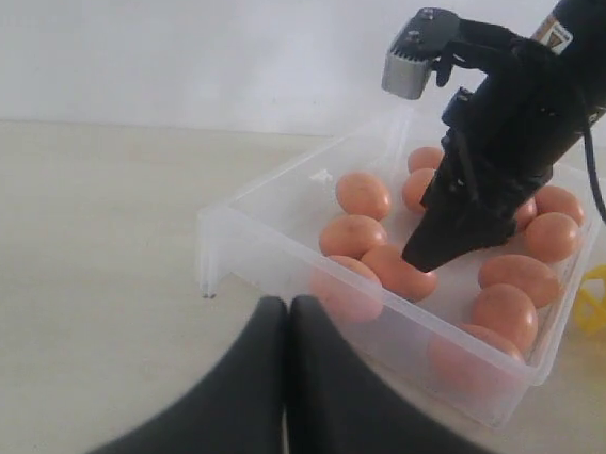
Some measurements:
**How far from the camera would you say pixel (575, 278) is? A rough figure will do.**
33 centimeters.

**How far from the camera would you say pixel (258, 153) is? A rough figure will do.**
55 centimeters.

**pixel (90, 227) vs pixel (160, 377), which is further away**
Pixel (90, 227).

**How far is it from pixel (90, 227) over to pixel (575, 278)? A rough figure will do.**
35 centimeters.

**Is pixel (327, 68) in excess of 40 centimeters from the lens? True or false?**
True.

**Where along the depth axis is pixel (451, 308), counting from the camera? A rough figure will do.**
37 centimeters.

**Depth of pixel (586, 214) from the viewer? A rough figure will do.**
43 centimeters.

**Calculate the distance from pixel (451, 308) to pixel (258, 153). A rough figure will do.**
27 centimeters.

